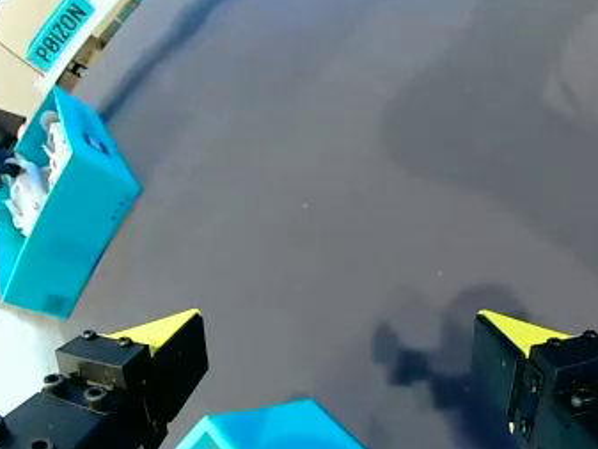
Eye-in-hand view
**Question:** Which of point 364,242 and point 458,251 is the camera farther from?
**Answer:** I think point 364,242.

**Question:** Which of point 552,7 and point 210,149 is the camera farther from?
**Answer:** I think point 210,149.

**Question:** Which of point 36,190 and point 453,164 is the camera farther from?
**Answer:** I think point 36,190.

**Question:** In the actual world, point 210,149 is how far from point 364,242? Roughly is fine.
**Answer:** It's about 271 mm.

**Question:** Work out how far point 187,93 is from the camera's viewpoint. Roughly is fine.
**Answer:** I'd estimate 592 mm.

